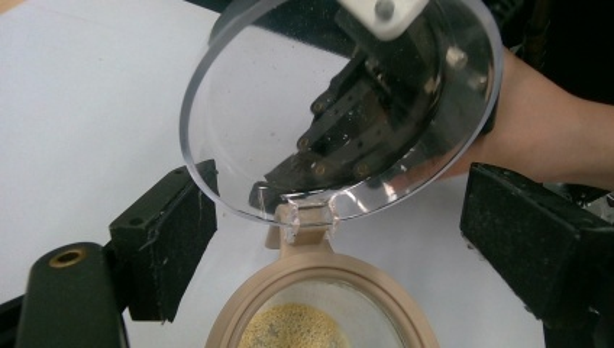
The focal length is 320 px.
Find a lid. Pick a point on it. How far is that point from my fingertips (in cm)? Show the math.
Where the fingertips would meet: at (333, 195), depth ≈ 11.4 cm
Lid: at (293, 139), depth ≈ 9.9 cm
Forward = object depth - fingertip depth = 9.9 - 11.4 = -1.5 cm
Right of the fingertips ≈ -1.4 cm
Down from the fingertips ≈ -1.8 cm
Total distance = √(forward² + right² + down²) = √((-1.5)² + (-1.4)² + (-1.8)²) = 2.7 cm
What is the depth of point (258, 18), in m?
0.068
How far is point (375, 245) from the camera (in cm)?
22.9
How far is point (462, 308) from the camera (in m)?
0.216
